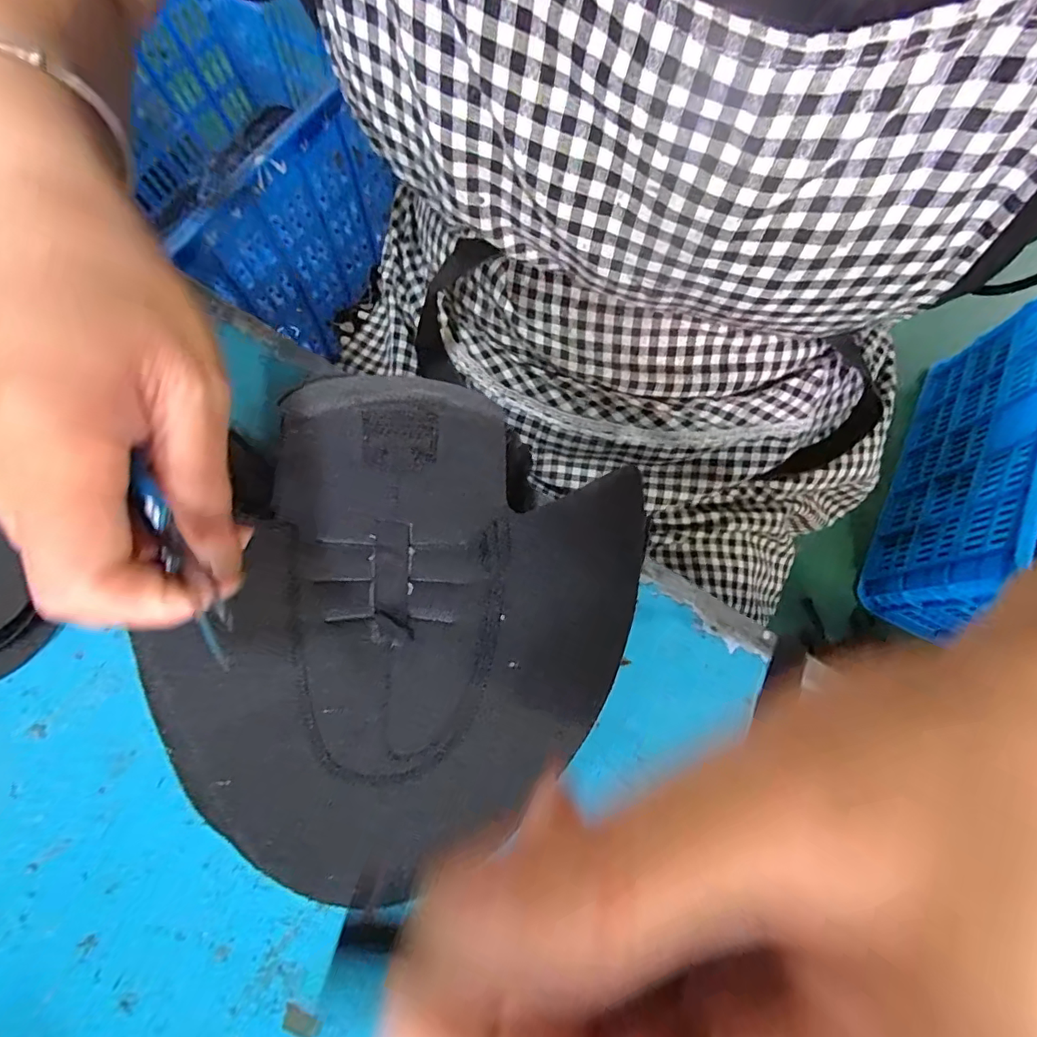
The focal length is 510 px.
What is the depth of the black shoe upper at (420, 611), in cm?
19.0
